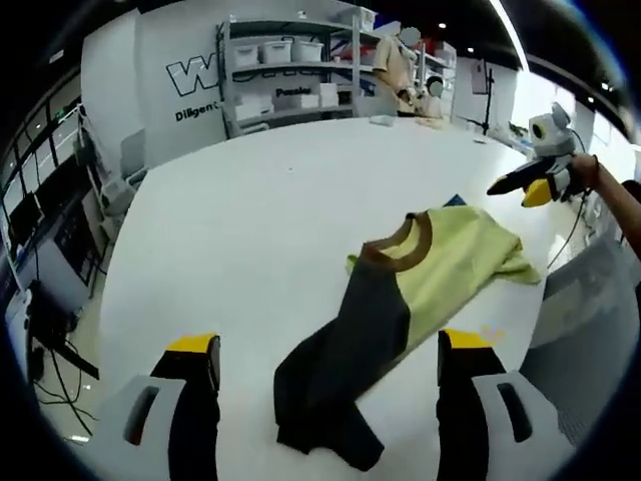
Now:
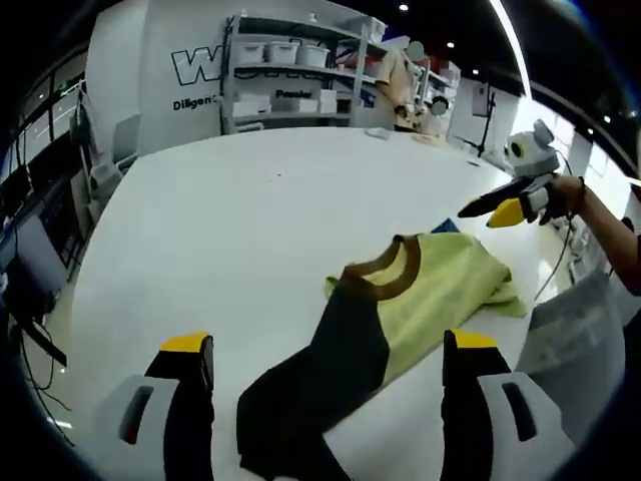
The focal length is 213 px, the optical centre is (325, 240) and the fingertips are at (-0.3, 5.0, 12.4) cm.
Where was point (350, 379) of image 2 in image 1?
[377, 342]
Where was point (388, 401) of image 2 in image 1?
[417, 365]
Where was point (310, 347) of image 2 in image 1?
[338, 319]
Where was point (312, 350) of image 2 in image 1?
[340, 321]
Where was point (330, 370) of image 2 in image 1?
[357, 335]
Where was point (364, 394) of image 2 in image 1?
[391, 358]
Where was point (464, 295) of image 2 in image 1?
[475, 264]
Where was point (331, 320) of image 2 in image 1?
[354, 292]
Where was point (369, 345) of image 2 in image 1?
[391, 312]
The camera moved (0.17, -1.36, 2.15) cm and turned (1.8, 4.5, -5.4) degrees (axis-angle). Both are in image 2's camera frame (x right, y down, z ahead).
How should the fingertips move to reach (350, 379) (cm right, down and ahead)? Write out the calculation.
In image 1: (377, 342)
Lens distortion: too large to triangulate
Estimated depth ≈ 14.3 cm
Right of the camera ≈ 2.0 cm
Down from the camera ≈ 11.0 cm
Offset = (right, down, depth) - fingertips = (2.0, 11.0, 14.3) - (-0.3, 5.0, 12.4) = (2.3, 6.0, 1.9) cm
Between the fingers? no
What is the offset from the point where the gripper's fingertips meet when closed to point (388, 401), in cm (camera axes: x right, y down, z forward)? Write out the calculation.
In image 1: (417, 365)
Lens distortion: too large to triangulate
Estimated depth ≈ 14.8 cm
Right of the camera ≈ 5.8 cm
Down from the camera ≈ 14.7 cm
Offset = (right, down, depth) - fingertips = (5.8, 14.7, 14.8) - (-0.3, 5.0, 12.4) = (6.1, 9.7, 2.4) cm
Between the fingers? no
